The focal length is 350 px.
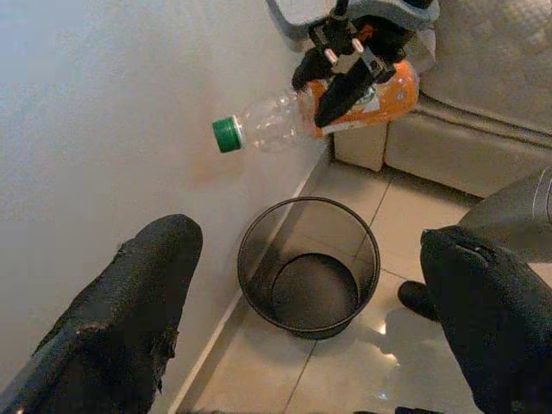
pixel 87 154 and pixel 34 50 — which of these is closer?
pixel 34 50

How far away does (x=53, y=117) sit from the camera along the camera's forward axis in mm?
267

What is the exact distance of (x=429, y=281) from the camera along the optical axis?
0.321 feet

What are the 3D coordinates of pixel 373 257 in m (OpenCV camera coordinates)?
(0.174, 0.089, 0.649)

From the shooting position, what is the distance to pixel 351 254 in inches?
31.53

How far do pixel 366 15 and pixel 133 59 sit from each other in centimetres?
20.4

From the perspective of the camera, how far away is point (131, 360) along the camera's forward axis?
0.212 ft

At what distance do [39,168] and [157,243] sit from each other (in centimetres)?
25.2

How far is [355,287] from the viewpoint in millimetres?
798

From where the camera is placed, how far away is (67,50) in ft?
0.846

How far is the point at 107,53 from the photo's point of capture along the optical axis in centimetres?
28.7

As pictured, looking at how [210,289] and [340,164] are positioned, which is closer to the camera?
[210,289]

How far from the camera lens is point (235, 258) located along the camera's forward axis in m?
0.660

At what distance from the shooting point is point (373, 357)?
0.749 meters

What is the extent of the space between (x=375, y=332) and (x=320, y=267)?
0.184m

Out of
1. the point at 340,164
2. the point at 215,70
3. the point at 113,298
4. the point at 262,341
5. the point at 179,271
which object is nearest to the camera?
the point at 113,298

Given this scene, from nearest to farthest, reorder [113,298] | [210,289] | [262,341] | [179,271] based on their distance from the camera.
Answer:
[113,298], [179,271], [210,289], [262,341]

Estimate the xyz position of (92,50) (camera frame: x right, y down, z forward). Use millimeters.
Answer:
(-146, -126, 275)

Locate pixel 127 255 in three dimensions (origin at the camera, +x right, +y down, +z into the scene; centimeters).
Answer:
(-3.2, 1.0, 7.4)

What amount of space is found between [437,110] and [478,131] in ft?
0.296

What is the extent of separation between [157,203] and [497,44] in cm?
55.2

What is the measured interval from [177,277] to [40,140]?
0.813ft

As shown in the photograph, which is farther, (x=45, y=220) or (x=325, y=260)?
(x=325, y=260)
